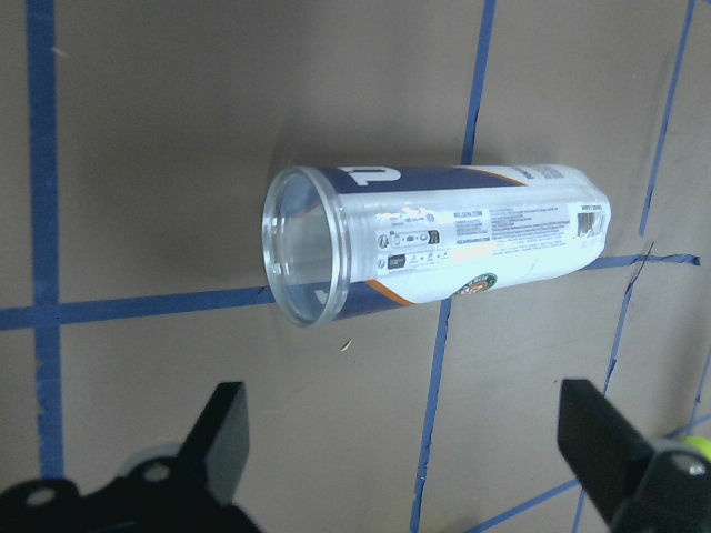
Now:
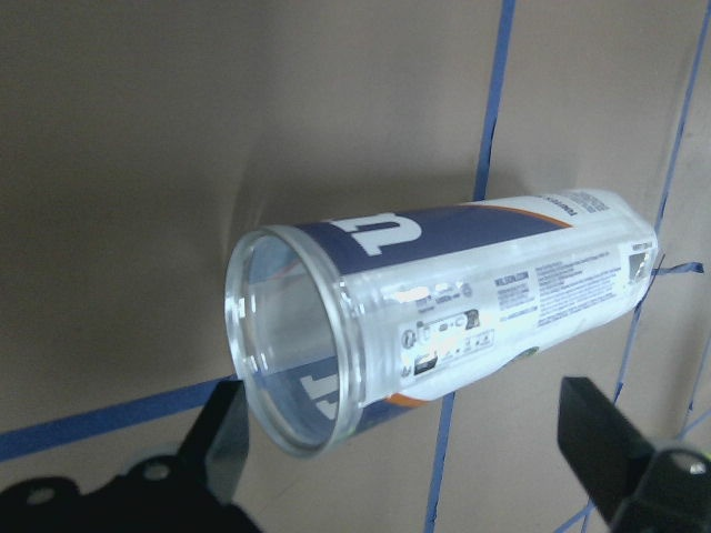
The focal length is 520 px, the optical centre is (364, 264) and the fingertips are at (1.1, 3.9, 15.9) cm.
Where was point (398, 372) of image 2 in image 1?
[375, 264]
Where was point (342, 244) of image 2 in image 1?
[342, 179]
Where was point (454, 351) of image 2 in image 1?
[419, 257]
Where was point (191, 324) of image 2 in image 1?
[239, 240]
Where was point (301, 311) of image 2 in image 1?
[317, 234]
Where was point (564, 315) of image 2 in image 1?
[516, 251]
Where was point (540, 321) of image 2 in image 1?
[493, 251]
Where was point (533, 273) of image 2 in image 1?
[487, 213]
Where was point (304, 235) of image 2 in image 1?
[318, 173]
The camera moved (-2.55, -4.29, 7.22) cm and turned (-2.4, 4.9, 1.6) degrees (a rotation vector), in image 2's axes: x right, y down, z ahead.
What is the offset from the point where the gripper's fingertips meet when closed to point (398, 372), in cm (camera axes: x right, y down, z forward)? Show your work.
In image 1: (375, 264)
Lens distortion: small
Corrected for the turn = (375, 264) rotated by (2.4, -4.9, -1.6) degrees = (330, 242)
Shift in y = 242 - 372 = -130 px
Pixels from centre = 242 - 264 = -22 px
Depth = (focal length × move down - pixels from centre × move ahead) / shift = (520 × (-4.29) - (-22) × 7.22) / (-130) = (-2230.8 - (-158.84)) / (-130) = -2071.96 / (-130) = 15.9 cm
Right of the camera = (x - centre x) × depth / focal length = (398 - 364) × 15.9 / 520 = 1.0 cm
Down from the camera = (y - centre y) × depth / focal length = (372 - 264) × 15.9 / 520 = 3.3 cm
Offset = (right, down, depth) - fingertips = (1.0, 3.3, 15.9) - (1.1, 3.9, 15.9) = (-0.1, -0.6, 0.0) cm
Is that point where the fingertips would close? yes
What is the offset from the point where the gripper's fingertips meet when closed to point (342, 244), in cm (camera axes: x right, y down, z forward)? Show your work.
In image 1: (342, 179)
Lens distortion: small
Corrected for the turn = (342, 179) rotated by (2.4, -4.9, -1.6) degrees = (294, 157)
Shift in y = 157 - 244 = -87 px
Pixels from centre = 157 - 264 = -107 px
Depth = (focal length × move down - pixels from centre × move ahead) / shift = (520 × (-4.29) - (-107) × 7.22) / (-87) = (-2230.8 - (-772.54)) / (-87) = -1458.26 / (-87) = 16.8 cm
Right of the camera = (x - centre x) × depth / focal length = (342 - 364) × 16.8 / 520 = -0.7 cm
Down from the camera = (y - centre y) × depth / focal length = (244 - 264) × 16.8 / 520 = -0.6 cm
Offset = (right, down, depth) - fingertips = (-0.7, -0.6, 16.8) - (1.1, 3.9, 15.9) = (-1.8, -4.5, 0.9) cm
Is that point where the fingertips would close? no
